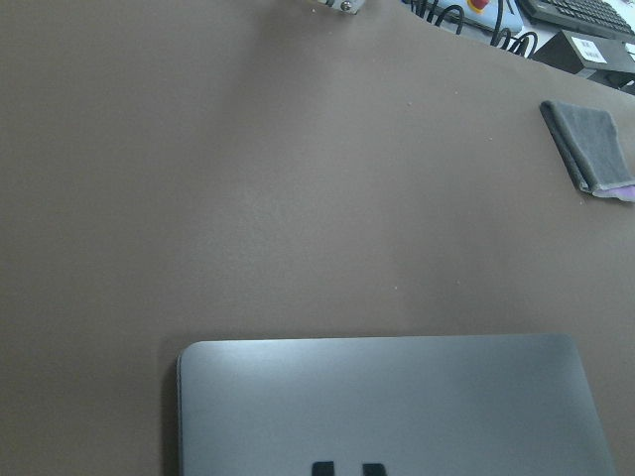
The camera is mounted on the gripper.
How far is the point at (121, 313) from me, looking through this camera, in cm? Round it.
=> The point at (121, 313) sits about 23 centimetres away.
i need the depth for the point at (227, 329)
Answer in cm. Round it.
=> Its depth is about 25 centimetres.
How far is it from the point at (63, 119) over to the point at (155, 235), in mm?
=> That's roughly 83 millimetres.
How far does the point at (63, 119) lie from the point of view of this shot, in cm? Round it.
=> About 26 centimetres.
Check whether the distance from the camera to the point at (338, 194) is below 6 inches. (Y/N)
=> N
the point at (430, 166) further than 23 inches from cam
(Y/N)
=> N
